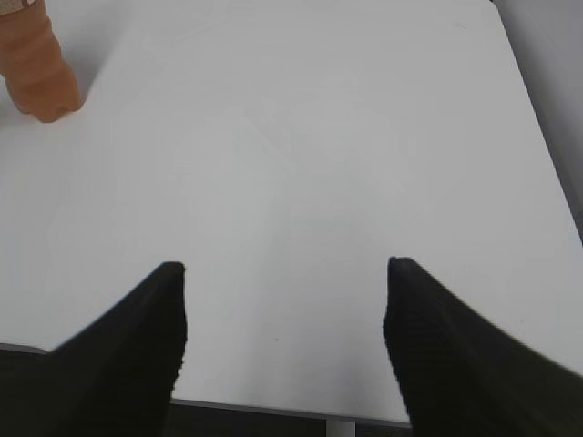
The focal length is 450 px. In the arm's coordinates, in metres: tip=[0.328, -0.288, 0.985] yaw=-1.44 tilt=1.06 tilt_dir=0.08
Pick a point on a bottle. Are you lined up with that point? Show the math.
Bottle: at (41, 82)
Where the gripper would land, going straight down: (250, 433)
Gap right in the image ≈ -0.203 m
Gap up in the image ≈ 0.283 m
Image right, in the arm's axes = (cos(yaw), sin(yaw)) = (cos(-1.44), sin(-1.44)) = (0.130, -0.991)
Image up, in the arm's axes = (-sin(yaw), cos(yaw)) = (0.991, 0.130)
Move = gap right × image right + gap up × image up = -0.203 × (0.130, -0.991) + 0.283 × (0.991, 0.130) = (0.254, 0.238) m
New position = tip + move = (0.328, -0.288) + (0.254, 0.238) = (0.582, -0.050) m
Length of the move = √(0.254² + 0.238²) = 0.348 m
Lined up (within 0.02 m)? 0.348 ≥ 0.02, so no
